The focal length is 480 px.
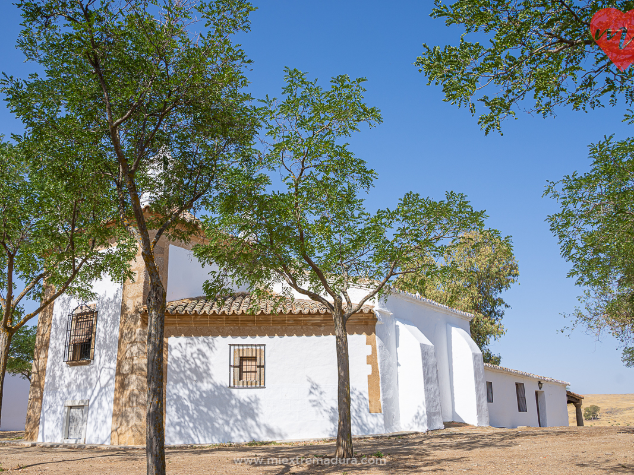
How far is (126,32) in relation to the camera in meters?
7.03

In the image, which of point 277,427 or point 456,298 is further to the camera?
point 456,298

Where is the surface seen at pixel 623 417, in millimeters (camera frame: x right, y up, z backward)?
(24478, -14406, -38760)

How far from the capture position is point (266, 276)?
387 inches

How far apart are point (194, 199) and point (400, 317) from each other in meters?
9.01

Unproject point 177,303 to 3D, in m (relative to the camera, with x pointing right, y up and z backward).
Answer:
(-4.20, -1.98, -14.38)

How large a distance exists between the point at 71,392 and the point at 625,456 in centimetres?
1363

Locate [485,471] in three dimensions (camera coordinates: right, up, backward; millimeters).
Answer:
(2537, -3530, -7294)

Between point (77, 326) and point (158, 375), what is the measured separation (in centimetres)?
962

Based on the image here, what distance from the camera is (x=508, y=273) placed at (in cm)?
2714

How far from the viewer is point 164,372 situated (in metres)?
13.2

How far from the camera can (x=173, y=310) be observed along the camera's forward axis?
1343cm

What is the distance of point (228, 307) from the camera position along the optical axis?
45.2 feet

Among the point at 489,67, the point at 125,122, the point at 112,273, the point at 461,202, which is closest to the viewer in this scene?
the point at 489,67

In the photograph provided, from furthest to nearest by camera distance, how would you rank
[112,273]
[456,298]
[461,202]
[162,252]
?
[456,298] → [162,252] → [112,273] → [461,202]

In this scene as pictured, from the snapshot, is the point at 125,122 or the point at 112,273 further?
the point at 112,273

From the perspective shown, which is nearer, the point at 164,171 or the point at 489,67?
the point at 489,67

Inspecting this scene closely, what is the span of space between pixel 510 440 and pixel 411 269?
5.11 metres

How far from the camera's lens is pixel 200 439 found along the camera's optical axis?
1277cm

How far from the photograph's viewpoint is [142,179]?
9.00m

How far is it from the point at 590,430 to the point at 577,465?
310 inches

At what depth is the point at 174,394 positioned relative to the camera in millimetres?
13035

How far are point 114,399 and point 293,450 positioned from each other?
5.48 m
